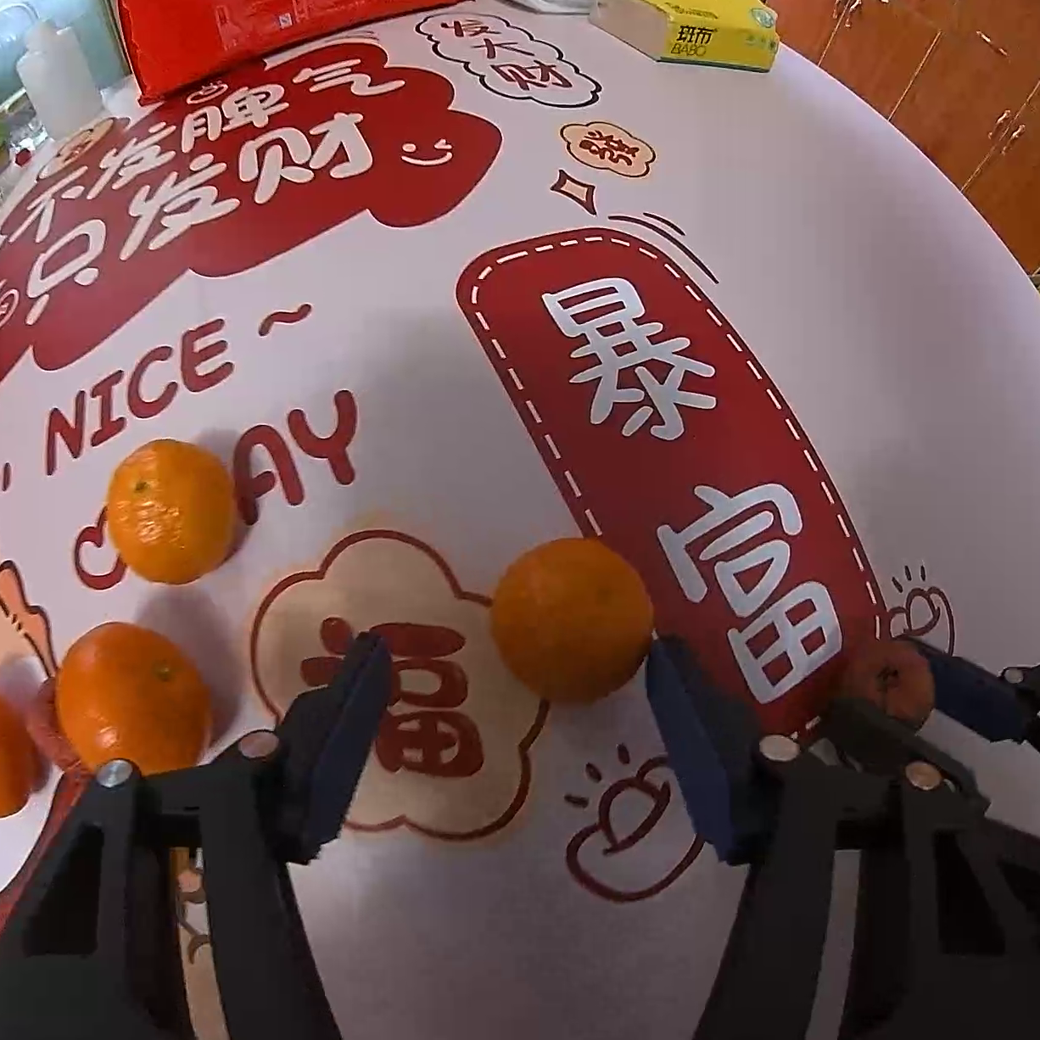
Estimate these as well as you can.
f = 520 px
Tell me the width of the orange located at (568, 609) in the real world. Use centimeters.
4cm
